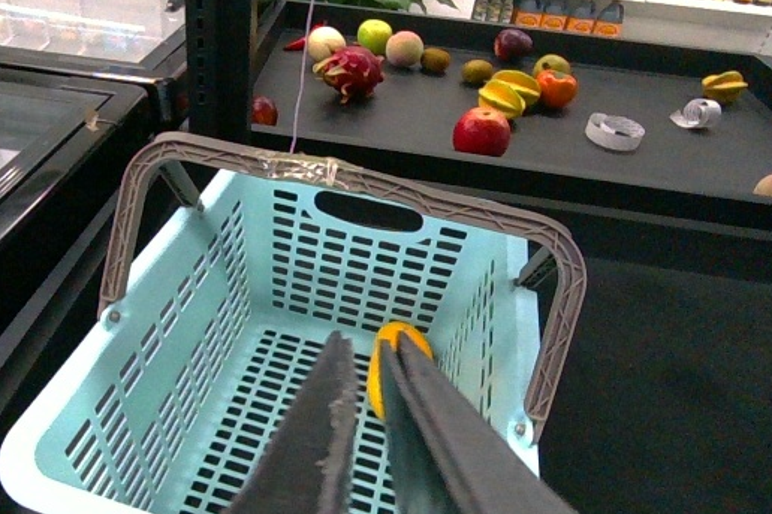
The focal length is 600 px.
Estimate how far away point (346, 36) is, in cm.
152.0
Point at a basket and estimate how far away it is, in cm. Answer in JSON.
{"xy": [150, 428], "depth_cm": 46.6}
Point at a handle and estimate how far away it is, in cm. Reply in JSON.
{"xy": [174, 148], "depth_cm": 37.6}
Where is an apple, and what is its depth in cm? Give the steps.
Pixel: (482, 130)
Opposite edges: (455, 126), (511, 135)
Apparent span = sqrt((511 - 455)**2 + (135 - 126)**2) = 57 px
True span ~ 9.5 cm
Distance = focal length * true span / apparent span = 600 * 9.5 / 57 = 100.0 cm
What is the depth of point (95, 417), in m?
0.381
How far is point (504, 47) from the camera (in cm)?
143.7
